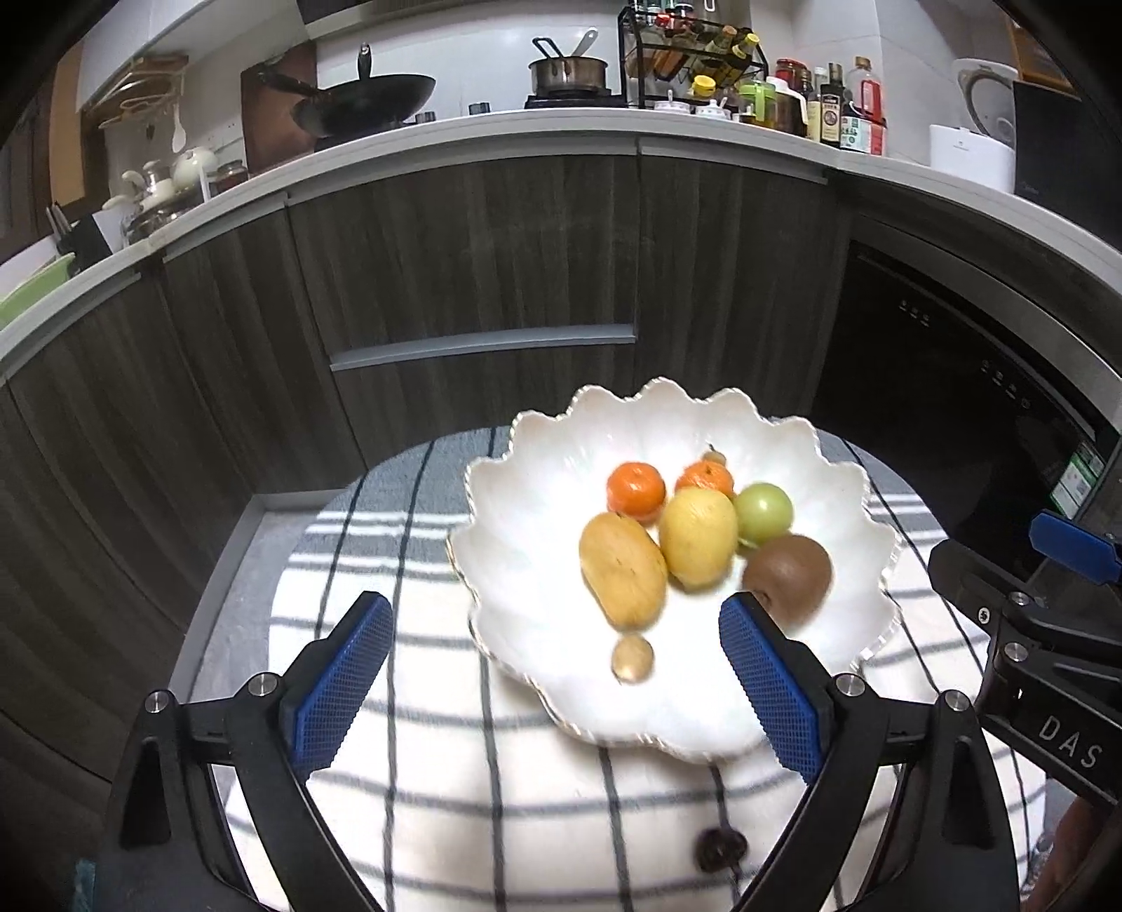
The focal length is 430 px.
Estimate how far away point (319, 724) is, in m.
0.065
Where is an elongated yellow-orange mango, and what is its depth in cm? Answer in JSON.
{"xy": [623, 570], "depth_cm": 24.9}
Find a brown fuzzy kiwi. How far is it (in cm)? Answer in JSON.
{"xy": [785, 573], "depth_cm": 22.1}
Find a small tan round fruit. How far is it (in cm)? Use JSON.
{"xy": [631, 656], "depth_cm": 21.9}
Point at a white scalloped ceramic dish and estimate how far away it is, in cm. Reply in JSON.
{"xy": [531, 505], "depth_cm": 30.5}
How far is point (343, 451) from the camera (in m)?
0.877
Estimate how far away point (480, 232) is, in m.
0.604
